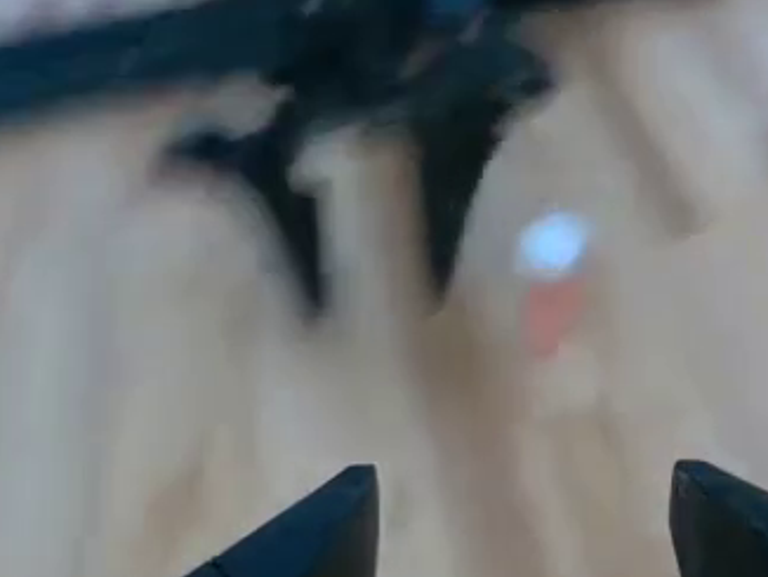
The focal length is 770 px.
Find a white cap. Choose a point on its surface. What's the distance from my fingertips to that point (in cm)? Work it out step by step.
Where the fingertips would meet: at (523, 498), depth ~ 11.0 cm
White cap: at (552, 241), depth ~ 31.4 cm
Ahead = object depth - fingertip depth = 31.4 - 11.0 = 20.4 cm
Right of the fingertips ~ 3.1 cm
Down from the fingertips ~ -7.0 cm
Straight-line distance = sqrt(ahead**2 + right**2 + down**2) = sqrt(20.4**2 + 3.1**2 + (-7.0)**2) = 21.8 cm
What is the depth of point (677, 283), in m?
0.38
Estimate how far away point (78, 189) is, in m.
0.44
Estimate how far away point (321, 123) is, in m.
0.33
